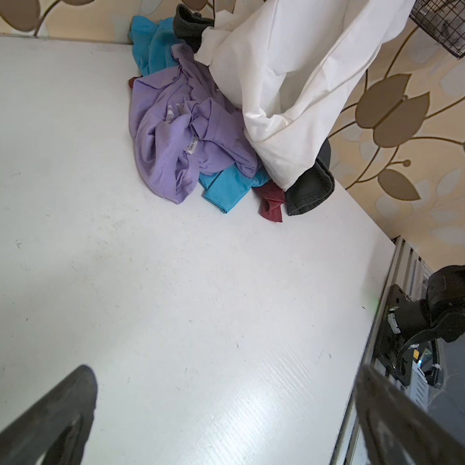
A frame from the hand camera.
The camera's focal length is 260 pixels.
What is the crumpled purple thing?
A piece of clothing
Distance from the jaw tips to the turquoise garment at (229,187) along the approach axis? Tell me briefly.
About 35.4 centimeters along the axis.
Relative to my fingertips, how far to the side is the turquoise garment at (229,187)? Tell me briefly.
Looks like 1.0 centimeters to the right.
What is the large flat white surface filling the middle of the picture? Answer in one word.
Table
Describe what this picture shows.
A pile of crumpled clothes in purple, turquoise, white, dark grey and dark red sits at the far end of a white table, with leaf-patterned wallpaper behind it and two dark gripper fingers at the bottom of the view.
The lilac shirt at (177,133): lateral and vertical shift needed to align the TCP? Tell me briefly.
That's 6.6 centimeters to the left and 3.8 centimeters up.
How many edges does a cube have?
Twelve edges
